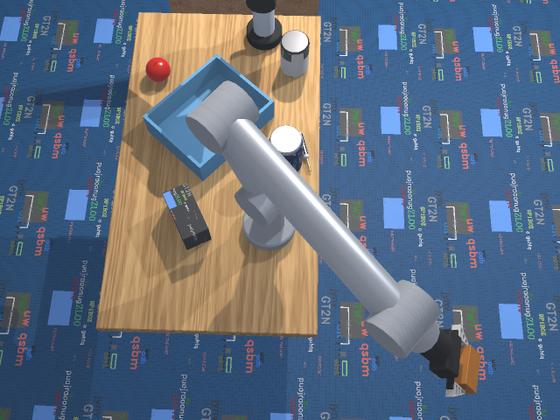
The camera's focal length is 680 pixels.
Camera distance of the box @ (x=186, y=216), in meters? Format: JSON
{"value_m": 1.56}
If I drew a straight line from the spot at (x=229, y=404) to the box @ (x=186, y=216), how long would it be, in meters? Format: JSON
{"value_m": 0.96}
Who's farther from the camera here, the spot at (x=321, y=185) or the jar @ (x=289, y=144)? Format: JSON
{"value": "spot at (x=321, y=185)"}
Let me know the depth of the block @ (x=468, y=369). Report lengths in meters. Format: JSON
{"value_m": 1.35}
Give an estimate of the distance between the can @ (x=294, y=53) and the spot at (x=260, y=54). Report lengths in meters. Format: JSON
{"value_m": 0.16}
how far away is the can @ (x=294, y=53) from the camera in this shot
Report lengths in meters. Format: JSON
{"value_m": 1.69}
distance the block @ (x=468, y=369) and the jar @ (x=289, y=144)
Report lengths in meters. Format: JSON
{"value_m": 0.63}
